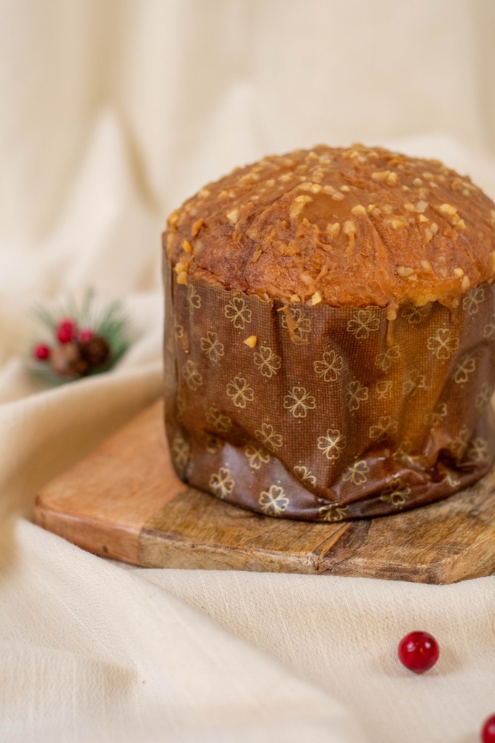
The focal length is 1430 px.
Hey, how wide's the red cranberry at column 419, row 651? 1.6 cm
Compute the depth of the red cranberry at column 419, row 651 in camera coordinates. 52.5 cm, roughly.
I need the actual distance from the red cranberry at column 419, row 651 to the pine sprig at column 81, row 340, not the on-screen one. It's about 29.2 cm.
